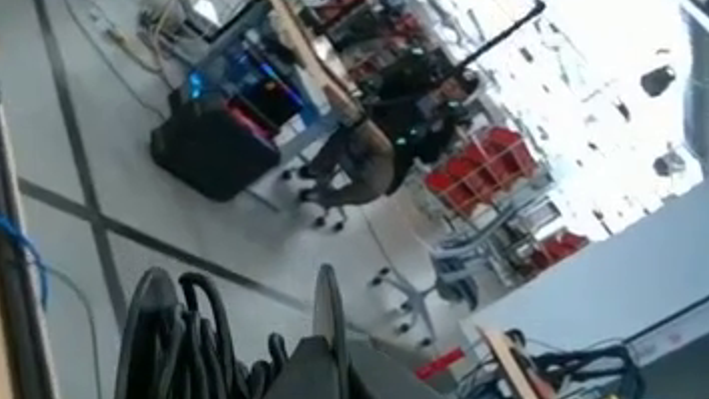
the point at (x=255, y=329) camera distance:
9 feet
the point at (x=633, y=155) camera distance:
15 feet
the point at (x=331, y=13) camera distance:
12 feet
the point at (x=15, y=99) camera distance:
7 feet
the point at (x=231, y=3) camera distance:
13 feet
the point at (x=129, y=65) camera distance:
10 feet
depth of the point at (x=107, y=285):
6 feet
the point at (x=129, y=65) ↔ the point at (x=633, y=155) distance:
11 feet
